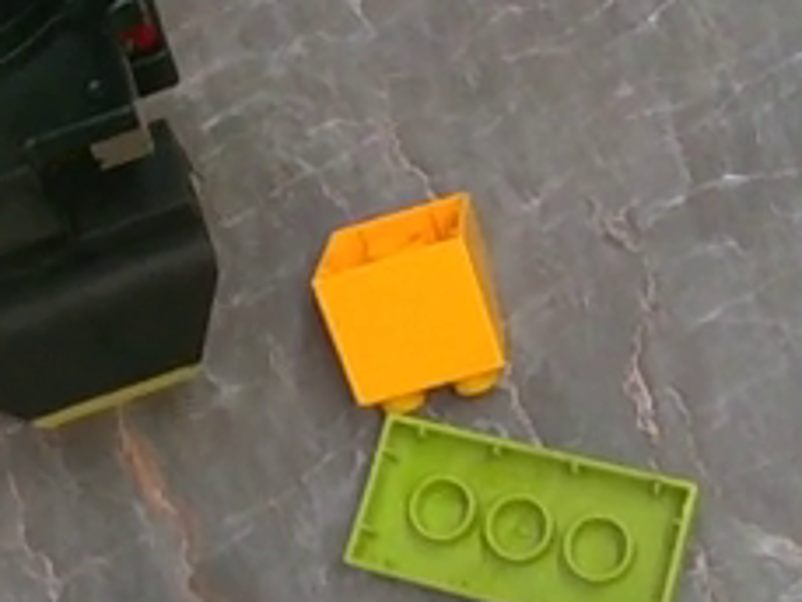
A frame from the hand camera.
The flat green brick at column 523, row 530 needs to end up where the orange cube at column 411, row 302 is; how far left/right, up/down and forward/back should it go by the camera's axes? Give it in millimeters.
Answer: 22 left, 45 up, 4 forward
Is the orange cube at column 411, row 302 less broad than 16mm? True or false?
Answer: False
